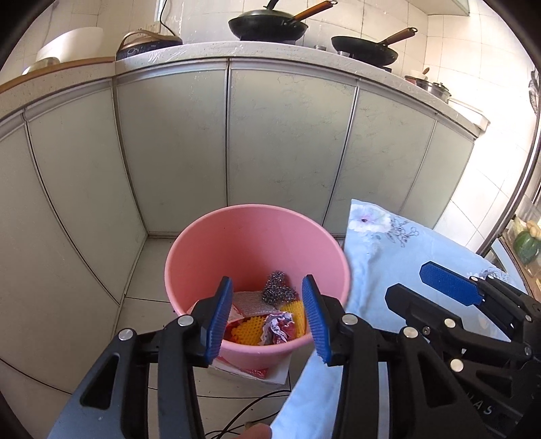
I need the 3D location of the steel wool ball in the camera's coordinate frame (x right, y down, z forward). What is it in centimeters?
(1.6, 11.5, 38.2)

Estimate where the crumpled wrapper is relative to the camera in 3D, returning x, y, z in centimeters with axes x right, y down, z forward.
(1.5, 15.7, 31.3)

